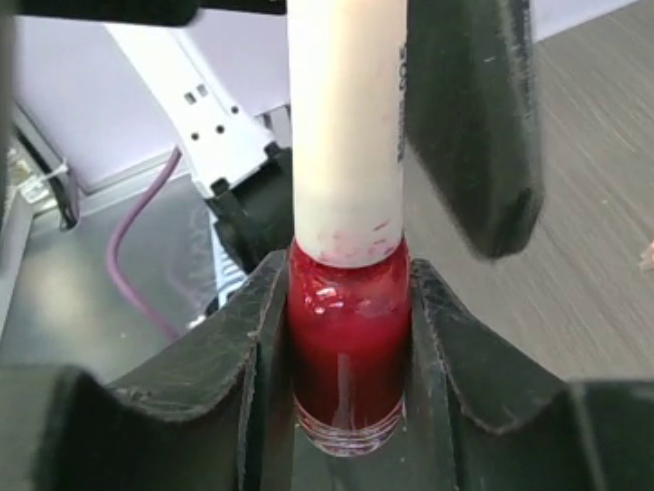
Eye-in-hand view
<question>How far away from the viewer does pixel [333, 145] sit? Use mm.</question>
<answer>92 mm</answer>
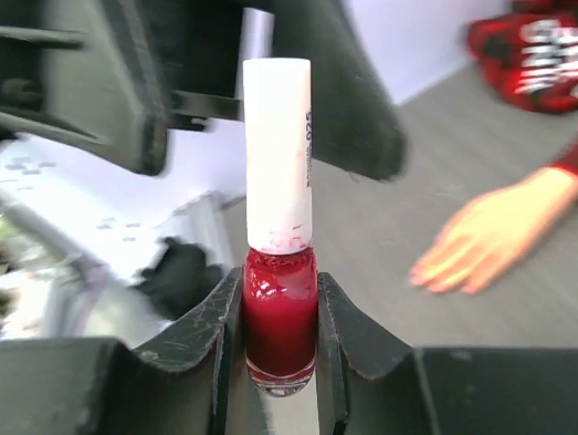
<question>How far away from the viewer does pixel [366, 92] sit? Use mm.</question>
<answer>126 mm</answer>
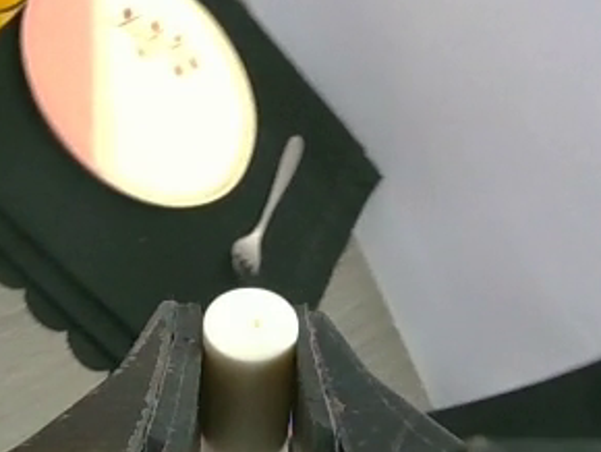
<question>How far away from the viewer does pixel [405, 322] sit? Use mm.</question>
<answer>783 mm</answer>
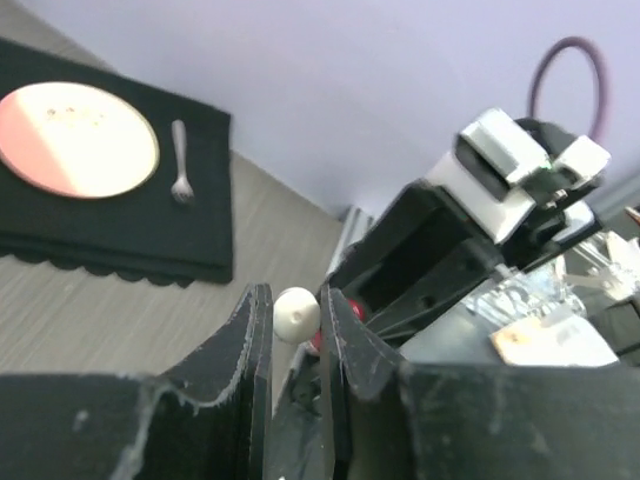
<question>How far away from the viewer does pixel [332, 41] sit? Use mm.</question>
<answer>694 mm</answer>
